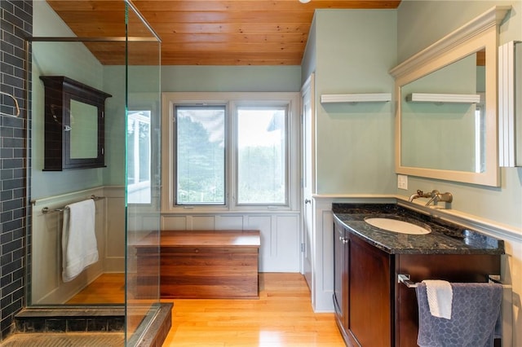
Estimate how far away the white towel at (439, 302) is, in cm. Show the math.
Edge pixels: (438, 280), (438, 317)
Actual size ≈ 16.9 cm
Size in the image = 317 - 280 = 37 px
Focal length ≈ 260 px
Distance from the camera = focal length · actual size / size in the image = 260 · 16.9 / 37 = 118.8 cm
